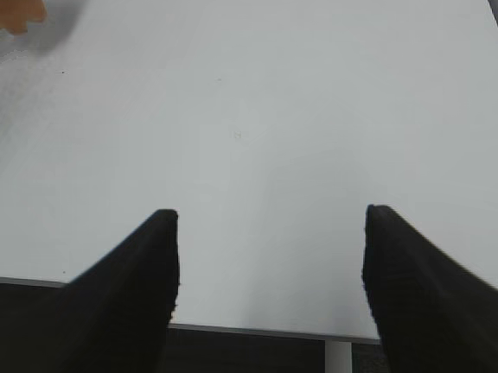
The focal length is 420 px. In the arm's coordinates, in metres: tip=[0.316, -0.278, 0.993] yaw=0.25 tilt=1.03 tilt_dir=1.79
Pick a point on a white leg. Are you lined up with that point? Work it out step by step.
White leg: at (337, 351)
Going straight down, the gripper lands at: (258, 364)
Offset right in the image ≈ 0.064 m
Offset up in the image ≈ 0.013 m
Image right, in the arm's axes = (cos(yaw), sin(yaw)) = (cos(0.25), sin(0.25)) = (0.969, 0.247)
Image up, in the arm's axes = (-sin(yaw), cos(yaw)) = (-0.247, 0.969)
Move = offset right × image right + offset up × image up = 0.064 × (0.969, 0.247) + 0.013 × (-0.247, 0.969) = (0.059, 0.028) m
New position = tip + move = (0.316, -0.278) + (0.059, 0.028) = (0.375, -0.250) m
Distance to move = √(0.059² + 0.028²) = 0.065 m
Lined up (within 0.02 m)? 0.065 ≥ 0.02, so no
